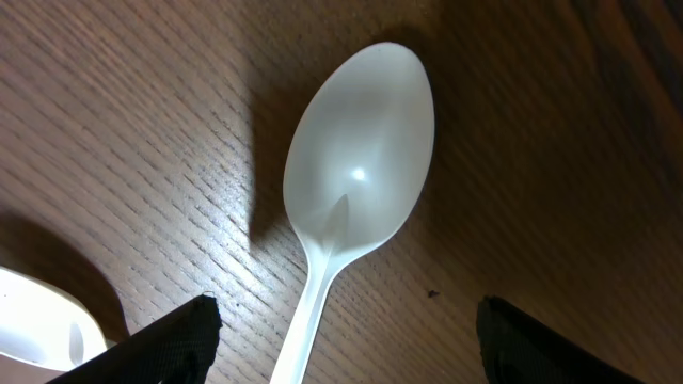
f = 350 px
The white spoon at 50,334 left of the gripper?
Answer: Yes.
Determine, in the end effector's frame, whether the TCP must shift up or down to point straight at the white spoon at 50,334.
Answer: Down.
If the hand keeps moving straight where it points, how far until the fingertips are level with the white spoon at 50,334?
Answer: 1.3 cm.
